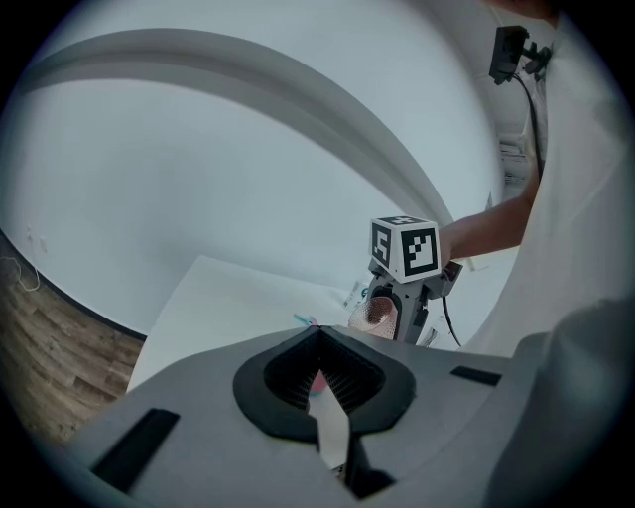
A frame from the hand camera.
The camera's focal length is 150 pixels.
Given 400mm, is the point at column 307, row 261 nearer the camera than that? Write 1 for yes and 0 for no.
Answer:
0
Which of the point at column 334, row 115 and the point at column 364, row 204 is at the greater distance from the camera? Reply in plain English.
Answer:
The point at column 364, row 204 is the farther one.
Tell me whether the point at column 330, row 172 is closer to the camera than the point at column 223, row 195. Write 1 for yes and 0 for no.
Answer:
0
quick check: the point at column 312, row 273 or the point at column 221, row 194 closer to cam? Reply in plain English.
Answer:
It looks like the point at column 221, row 194 is nearer.
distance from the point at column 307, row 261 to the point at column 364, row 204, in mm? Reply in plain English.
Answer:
About 398mm apart.
